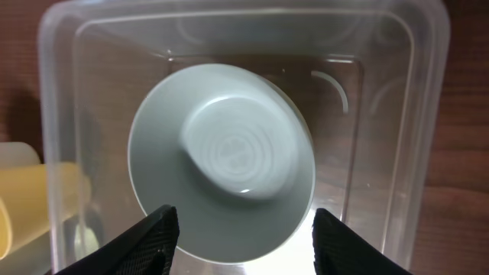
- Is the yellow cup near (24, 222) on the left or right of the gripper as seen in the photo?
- Looks like left.
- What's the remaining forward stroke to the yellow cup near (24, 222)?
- Looks like 0.077 metres.
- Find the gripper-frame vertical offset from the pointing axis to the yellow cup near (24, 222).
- The gripper should go 0.073 metres down.
